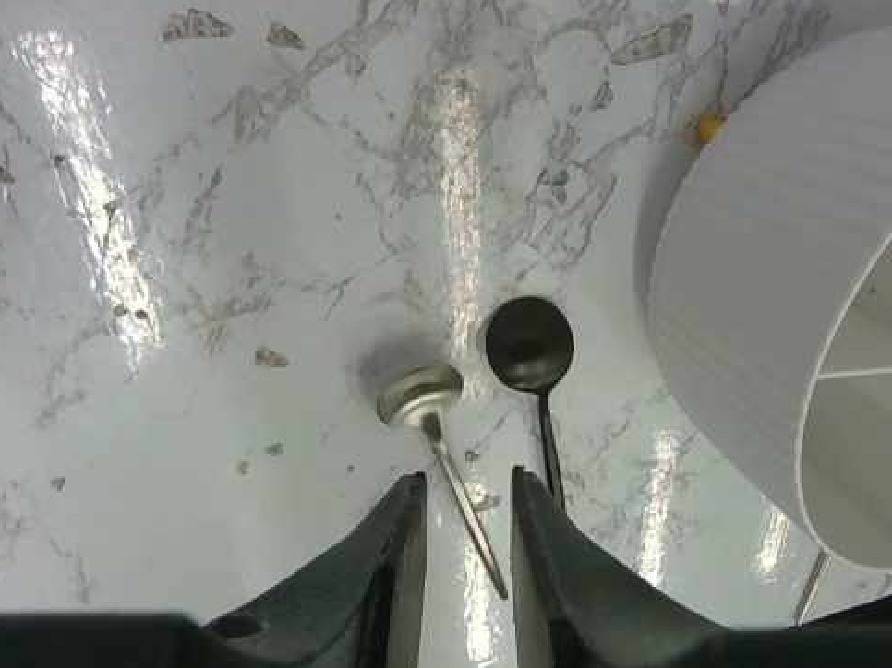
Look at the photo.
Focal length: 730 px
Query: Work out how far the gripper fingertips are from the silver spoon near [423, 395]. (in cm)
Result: 8.7 cm.
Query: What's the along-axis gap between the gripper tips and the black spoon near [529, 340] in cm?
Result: 8.8 cm.
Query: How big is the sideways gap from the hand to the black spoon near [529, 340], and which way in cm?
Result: 2.0 cm to the right.
